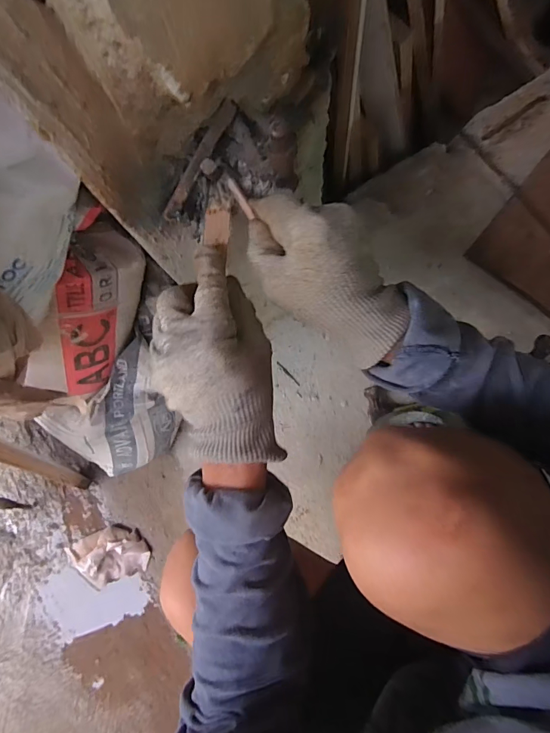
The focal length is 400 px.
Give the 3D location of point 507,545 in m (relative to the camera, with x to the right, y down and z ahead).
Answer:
(0.113, 0.087, 0.192)

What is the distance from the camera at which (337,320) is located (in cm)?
28.4

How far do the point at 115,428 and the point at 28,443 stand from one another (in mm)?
396

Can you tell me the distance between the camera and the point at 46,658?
0.734 metres

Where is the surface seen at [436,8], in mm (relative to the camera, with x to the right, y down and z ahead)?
(251, -557, 616)

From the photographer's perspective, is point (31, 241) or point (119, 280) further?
point (119, 280)

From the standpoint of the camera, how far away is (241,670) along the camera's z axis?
291mm

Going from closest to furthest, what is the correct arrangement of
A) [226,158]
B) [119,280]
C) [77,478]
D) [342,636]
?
[226,158] < [342,636] < [119,280] < [77,478]

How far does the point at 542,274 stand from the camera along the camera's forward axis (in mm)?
600

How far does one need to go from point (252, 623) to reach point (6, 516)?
0.717 m

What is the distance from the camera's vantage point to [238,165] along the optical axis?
1.051 ft

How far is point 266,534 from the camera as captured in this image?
0.962 feet

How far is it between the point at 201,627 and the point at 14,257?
12.36 inches

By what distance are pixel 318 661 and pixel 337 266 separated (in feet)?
1.049

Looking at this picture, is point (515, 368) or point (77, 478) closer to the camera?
point (515, 368)

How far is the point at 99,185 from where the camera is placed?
26.7 cm

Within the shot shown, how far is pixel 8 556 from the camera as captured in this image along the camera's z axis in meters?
0.773

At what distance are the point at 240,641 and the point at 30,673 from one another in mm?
714

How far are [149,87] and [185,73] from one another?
2.4 cm

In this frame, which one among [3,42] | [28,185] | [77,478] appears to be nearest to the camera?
[3,42]

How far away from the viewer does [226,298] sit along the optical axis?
0.950 ft

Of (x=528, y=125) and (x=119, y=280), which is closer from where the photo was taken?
(x=119, y=280)

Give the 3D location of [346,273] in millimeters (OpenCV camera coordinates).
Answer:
(49, -63, 271)
